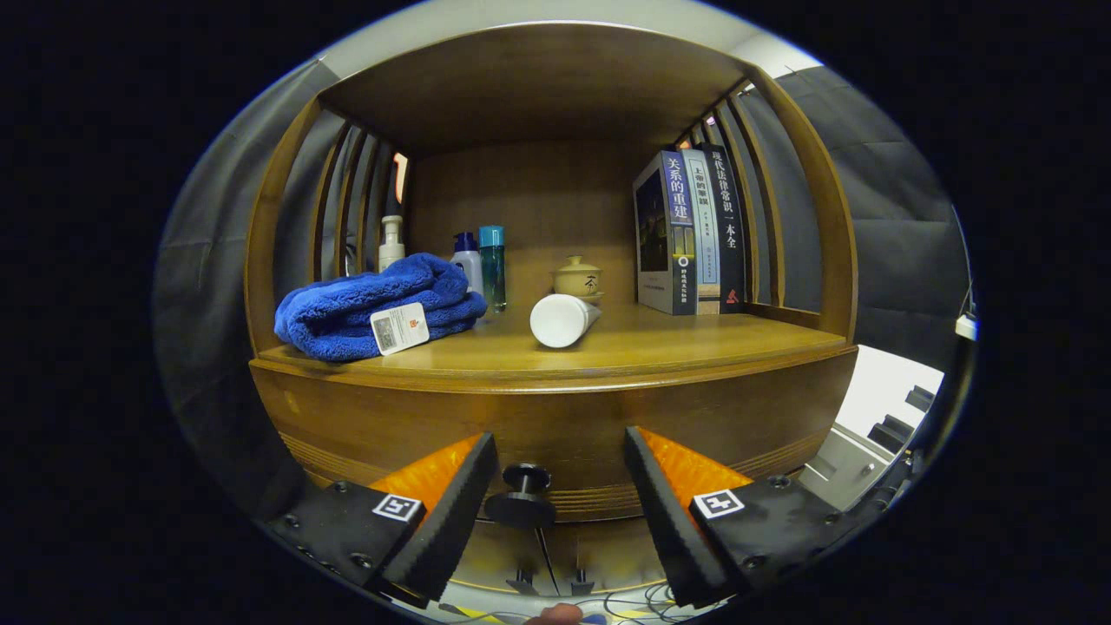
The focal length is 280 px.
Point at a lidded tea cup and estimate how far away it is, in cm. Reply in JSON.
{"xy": [577, 278], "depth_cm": 43.1}
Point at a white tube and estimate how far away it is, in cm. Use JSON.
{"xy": [563, 320], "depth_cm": 19.6}
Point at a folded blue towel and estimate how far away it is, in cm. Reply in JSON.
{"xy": [369, 306], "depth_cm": 18.2}
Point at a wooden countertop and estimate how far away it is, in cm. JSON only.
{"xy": [695, 343], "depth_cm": 19.7}
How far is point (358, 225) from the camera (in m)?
0.34
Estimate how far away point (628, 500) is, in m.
0.15
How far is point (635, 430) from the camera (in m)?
0.14
